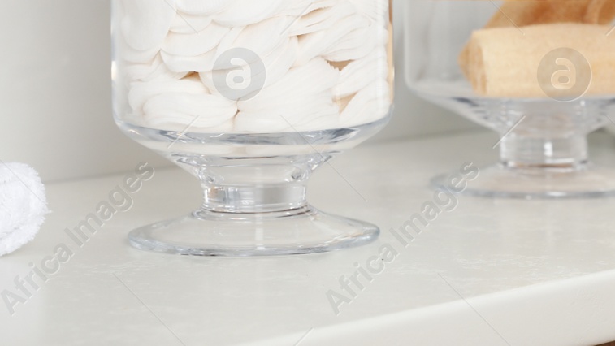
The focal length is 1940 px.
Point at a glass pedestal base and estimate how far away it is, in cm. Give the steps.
Location: (252, 213)
Opposite edges: (127, 235), (374, 226)
Size in pixels = √((374 − 127)² + (235 − 226)²) = 247 px
Actual size ≈ 13.5 cm
Depth = focal length × actual size ÷ size in pixels = 1940 × 13.5 ÷ 247 = 106.0 cm
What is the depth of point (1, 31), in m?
1.228
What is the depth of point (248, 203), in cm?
106.9
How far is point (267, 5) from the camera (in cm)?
101.0
